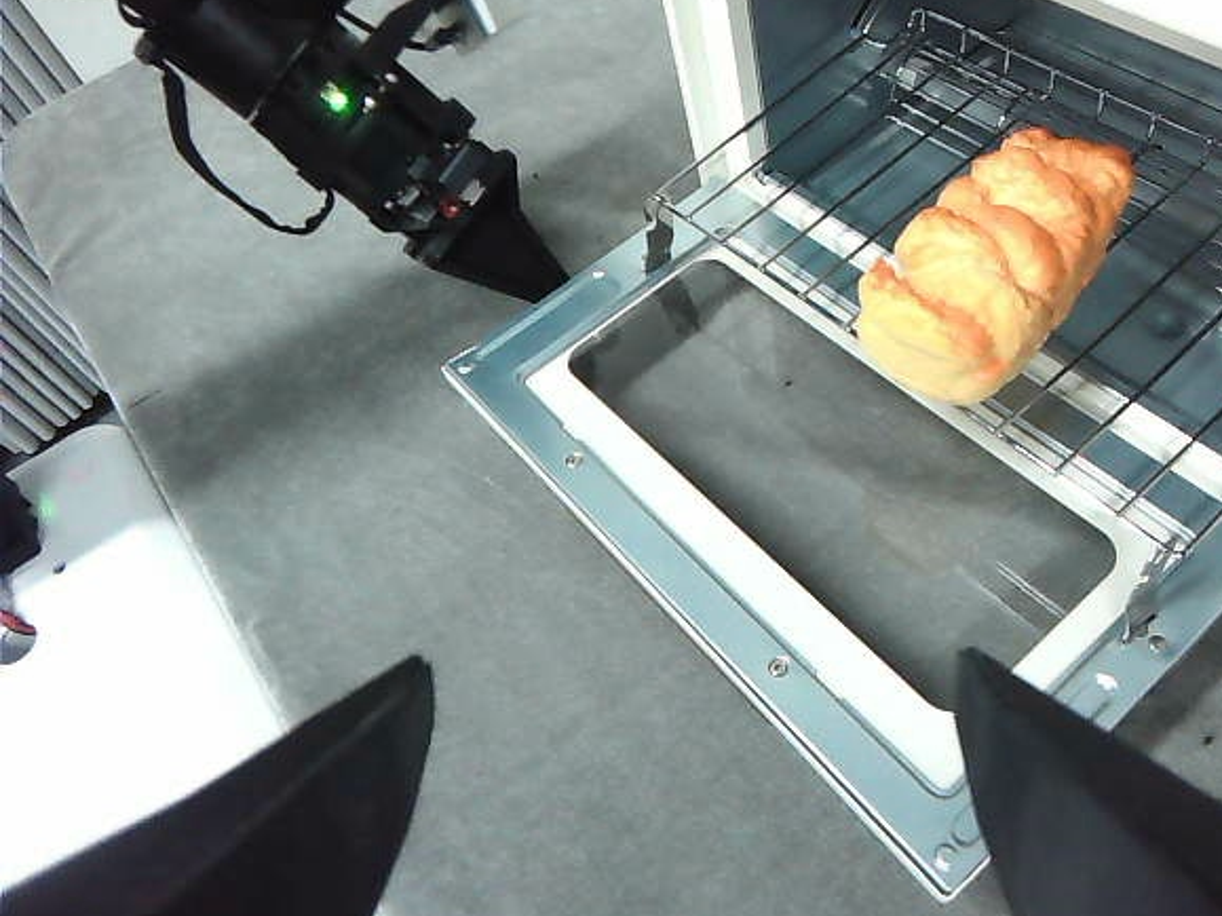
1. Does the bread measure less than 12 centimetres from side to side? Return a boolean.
True
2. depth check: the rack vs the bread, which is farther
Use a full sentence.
Between the rack and the bread, the object deeper in the scene is the rack.
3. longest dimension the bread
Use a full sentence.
Measured along its longest side, the bread is about 10.2 centimetres.
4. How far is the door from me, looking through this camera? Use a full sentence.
The image puts the door at a depth of 37.2 centimetres.
